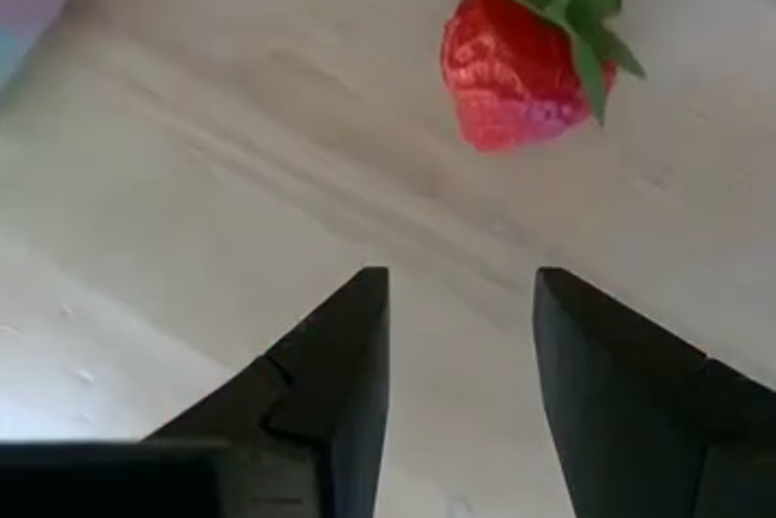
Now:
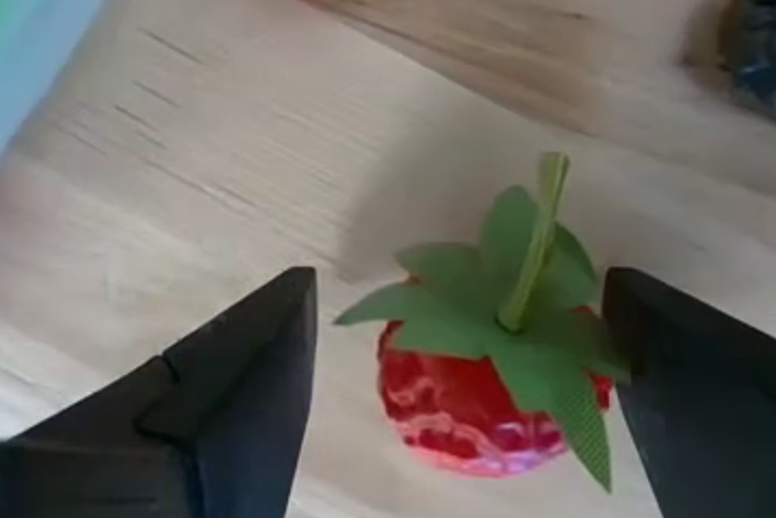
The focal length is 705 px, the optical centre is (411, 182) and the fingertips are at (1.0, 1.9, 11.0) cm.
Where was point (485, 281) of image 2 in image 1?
out of view
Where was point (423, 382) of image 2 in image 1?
[483, 39]
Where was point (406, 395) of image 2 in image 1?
[466, 52]
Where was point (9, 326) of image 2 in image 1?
[142, 45]
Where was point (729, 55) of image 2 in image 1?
out of view
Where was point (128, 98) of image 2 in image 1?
out of view
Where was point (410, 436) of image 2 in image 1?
[465, 82]
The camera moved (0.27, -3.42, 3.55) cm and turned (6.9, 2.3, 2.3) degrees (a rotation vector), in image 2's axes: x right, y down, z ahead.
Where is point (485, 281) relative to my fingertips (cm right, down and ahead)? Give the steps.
In image 1: out of view, so can't triangulate
Estimated depth ≈ 10.0 cm
Right of the camera = (x − centre x) × depth / focal length = (485 − 411) × 10.0 / 705 = 1.0 cm
Down from the camera = (y − centre y) × depth / focal length = (281 − 182) × 10.0 / 705 = 1.4 cm
From the fingertips = (right, down, depth) − fingertips = (1.0, 1.4, 10.0) − (1.0, 1.9, 11.0) = (0.0, -0.5, -1.0) cm
Between the fingers? yes
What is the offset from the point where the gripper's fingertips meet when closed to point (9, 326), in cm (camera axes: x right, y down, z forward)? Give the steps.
In image 1: (142, 45)
Lens distortion: small
Without the rotation = (142, 45) rotated by (-6.9, -2.3, -2.3) degrees = (110, 141)
Parallax in y = 141 − 326 = -185 px
Pixels from centre = 141 − 182 = -41 px
Depth = (focal length × move down − pixels from centre × move ahead) / parallax = (705 × (-3.42) − (-41) × 3.55) / (-185) = (-2411.1 − (-145.55)) / (-185) = -2265.55 / (-185) = 12.2 cm
Right of the camera = (x − centre x) × depth / focal length = (9 − 411) × 12.2 / 705 = -7.0 cm
Down from the camera = (y − centre y) × depth / focal length = (326 − 182) × 12.2 / 705 = 2.5 cm
From the fingertips = (right, down, depth) − fingertips = (-7.0, 2.5, 12.2) − (1.0, 1.9, 11.0) = (-8.0, 0.6, 1.2) cm
Between the fingers? no
